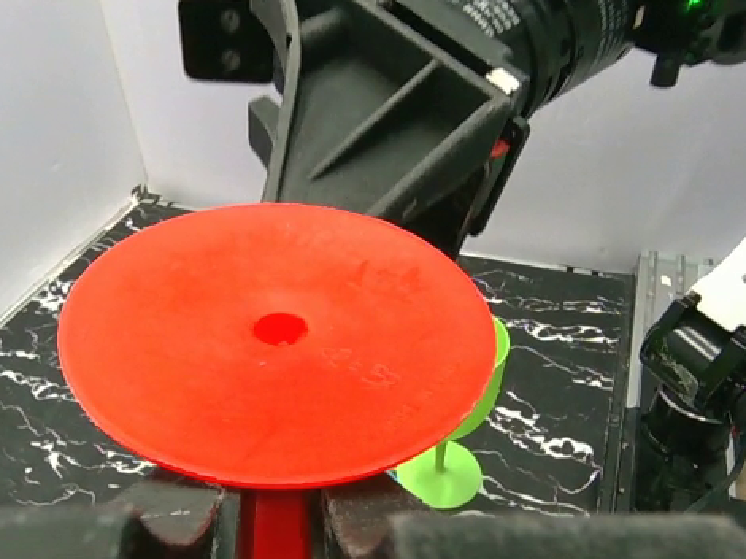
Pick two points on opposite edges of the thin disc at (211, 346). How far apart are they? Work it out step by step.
Real size ≈ 7.0 cm
Edge pixels: (59, 346), (494, 346)
Apparent size = 494 − 59 = 435 px
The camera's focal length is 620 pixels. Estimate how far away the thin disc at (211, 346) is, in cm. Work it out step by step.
Depth = focal length × real size / apparent size = 620 × 7.0 / 435 = 10.0 cm
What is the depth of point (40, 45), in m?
0.793
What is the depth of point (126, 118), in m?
0.965
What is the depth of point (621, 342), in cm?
65.6
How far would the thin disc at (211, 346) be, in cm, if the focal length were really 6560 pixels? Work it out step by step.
Depth = focal length × real size / apparent size = 6560 × 7.0 / 435 = 105.6 cm
